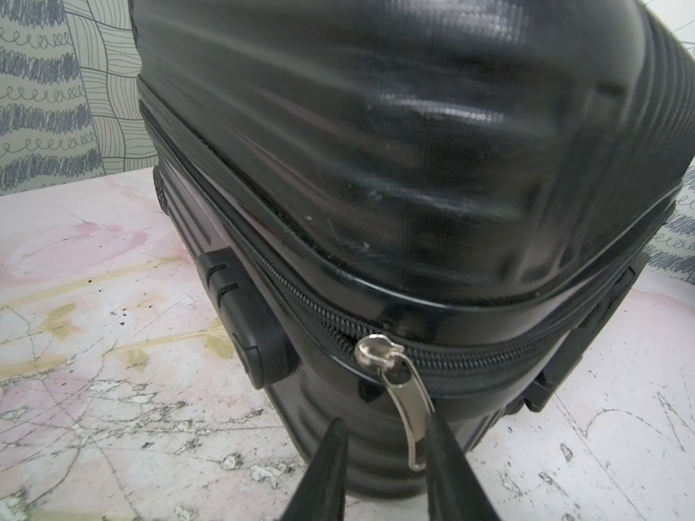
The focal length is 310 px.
The zipper at (297, 305) and pixel (58, 404) are 18.3 centimetres apart.
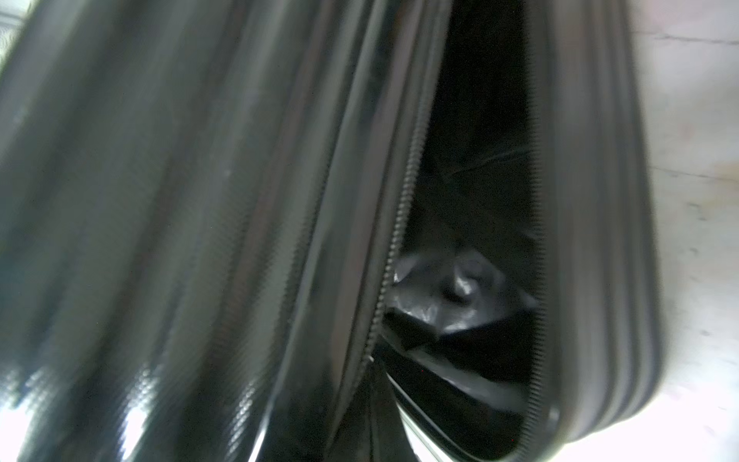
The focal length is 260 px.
Pixel (649, 120) and pixel (589, 112) are 8.2 centimetres apart.
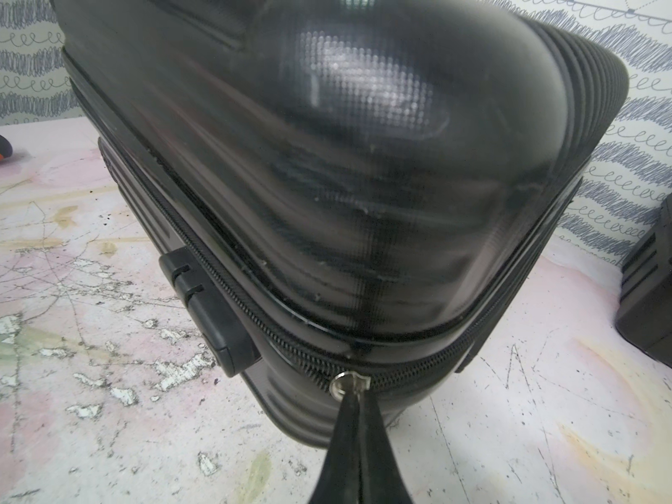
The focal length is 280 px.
Pixel (353, 87) and the suitcase at (348, 153) are 1.1 centimetres apart.
